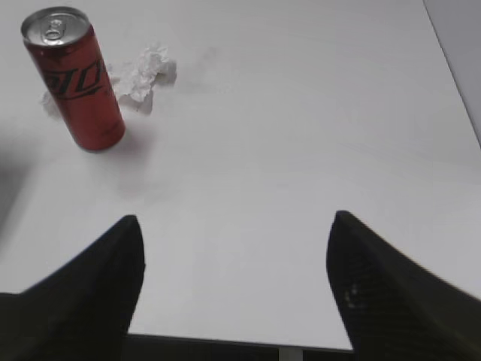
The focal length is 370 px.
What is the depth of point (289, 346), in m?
0.302
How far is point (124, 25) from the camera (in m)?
0.537
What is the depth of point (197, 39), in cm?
52.7
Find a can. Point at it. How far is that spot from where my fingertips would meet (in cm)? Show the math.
Where the fingertips would meet: pixel (238, 244), depth: about 12.1 cm
Can: pixel (61, 43), depth: about 29.3 cm
Forward = object depth - fingertip depth = 29.3 - 12.1 = 17.2 cm
Right of the fingertips: about -14.1 cm
Down from the fingertips: about -12.3 cm
Distance = sqrt(forward^2 + right^2 + down^2) = sqrt(17.2^2 + (-14.1)^2 + (-12.3)^2) = 25.4 cm
